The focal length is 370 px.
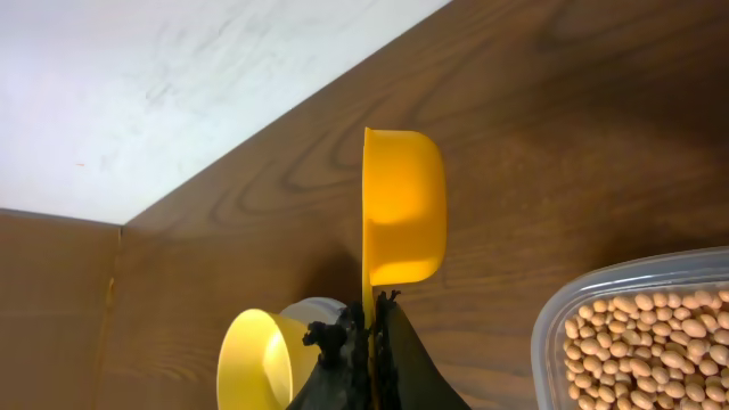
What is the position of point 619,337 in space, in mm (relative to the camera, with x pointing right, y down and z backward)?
(121, 63, -172)

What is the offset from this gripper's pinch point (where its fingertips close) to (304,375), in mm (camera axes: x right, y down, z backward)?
(-44, 99, -192)

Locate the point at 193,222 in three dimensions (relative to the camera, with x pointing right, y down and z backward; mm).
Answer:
(-303, 35, -664)

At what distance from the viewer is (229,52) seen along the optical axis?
404 millimetres

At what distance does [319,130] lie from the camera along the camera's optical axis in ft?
1.511

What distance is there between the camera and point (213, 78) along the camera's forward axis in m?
0.439

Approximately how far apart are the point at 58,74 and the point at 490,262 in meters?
0.496

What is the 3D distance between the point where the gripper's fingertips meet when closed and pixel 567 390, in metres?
0.140

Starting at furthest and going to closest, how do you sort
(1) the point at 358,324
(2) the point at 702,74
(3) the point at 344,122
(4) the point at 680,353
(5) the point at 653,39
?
(3) the point at 344,122, (5) the point at 653,39, (2) the point at 702,74, (4) the point at 680,353, (1) the point at 358,324

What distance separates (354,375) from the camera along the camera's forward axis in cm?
6.2

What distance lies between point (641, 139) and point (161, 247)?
2.580 ft

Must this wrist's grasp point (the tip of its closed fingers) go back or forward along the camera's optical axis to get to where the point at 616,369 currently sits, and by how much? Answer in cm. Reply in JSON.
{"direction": "forward", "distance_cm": 7.3}

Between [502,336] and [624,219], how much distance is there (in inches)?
4.37

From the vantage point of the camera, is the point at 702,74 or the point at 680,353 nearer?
the point at 680,353

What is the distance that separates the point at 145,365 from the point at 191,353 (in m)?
0.193

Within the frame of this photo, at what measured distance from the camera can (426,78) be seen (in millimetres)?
363

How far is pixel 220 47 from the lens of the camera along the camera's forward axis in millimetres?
396

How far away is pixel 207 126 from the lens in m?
0.539

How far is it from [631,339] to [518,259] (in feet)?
0.326

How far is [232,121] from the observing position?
1.733 ft

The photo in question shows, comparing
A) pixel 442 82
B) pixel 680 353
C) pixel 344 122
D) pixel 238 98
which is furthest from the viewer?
pixel 238 98

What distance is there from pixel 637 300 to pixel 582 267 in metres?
0.069

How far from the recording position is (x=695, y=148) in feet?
0.694

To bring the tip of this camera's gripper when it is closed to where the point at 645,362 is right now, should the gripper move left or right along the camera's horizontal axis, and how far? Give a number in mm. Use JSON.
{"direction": "right", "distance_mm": 127}

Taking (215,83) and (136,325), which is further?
(136,325)

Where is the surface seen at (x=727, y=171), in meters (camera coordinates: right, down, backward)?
(0.200, -0.017, -0.200)

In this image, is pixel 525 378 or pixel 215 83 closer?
pixel 525 378
